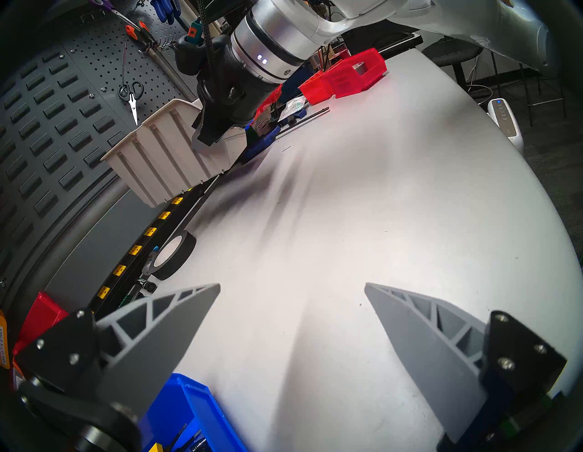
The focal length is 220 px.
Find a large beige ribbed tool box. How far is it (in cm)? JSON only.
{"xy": [154, 159], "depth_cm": 33.8}
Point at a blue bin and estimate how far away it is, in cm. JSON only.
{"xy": [183, 391], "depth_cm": 14.0}
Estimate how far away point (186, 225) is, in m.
0.575
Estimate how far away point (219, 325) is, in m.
0.230
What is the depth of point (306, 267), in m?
0.218
